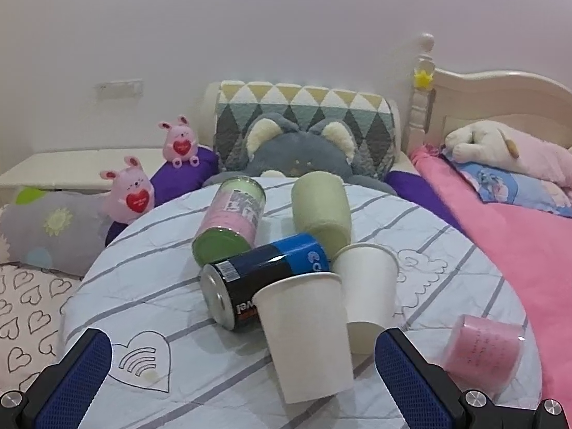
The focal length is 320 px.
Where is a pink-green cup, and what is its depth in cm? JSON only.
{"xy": [230, 220], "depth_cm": 32.5}
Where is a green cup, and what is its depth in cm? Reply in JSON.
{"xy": [321, 212], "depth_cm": 35.0}
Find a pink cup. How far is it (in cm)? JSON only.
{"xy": [485, 352], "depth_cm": 19.3}
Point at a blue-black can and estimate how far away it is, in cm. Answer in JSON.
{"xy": [264, 274], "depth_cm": 26.7}
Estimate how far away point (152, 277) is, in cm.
33.7
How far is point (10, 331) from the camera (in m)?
0.727
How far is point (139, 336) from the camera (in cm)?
26.9
